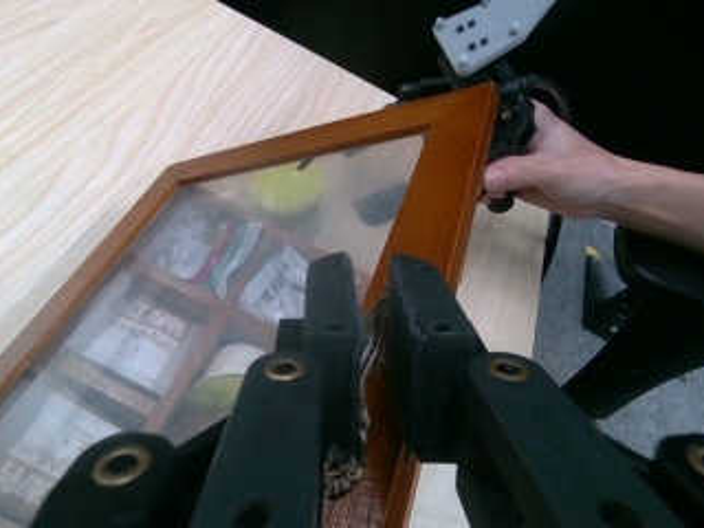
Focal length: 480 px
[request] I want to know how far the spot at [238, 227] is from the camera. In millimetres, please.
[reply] 232 millimetres, roughly.
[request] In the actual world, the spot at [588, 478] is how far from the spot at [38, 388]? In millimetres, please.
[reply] They're about 228 millimetres apart.
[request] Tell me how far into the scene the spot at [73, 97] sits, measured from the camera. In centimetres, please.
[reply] Estimated at 36.1 centimetres.
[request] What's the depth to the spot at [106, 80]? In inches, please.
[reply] It's roughly 15.1 inches from the lens.
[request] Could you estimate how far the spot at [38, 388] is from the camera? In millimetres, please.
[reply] Close to 206 millimetres.
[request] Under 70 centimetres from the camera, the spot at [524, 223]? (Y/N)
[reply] Y
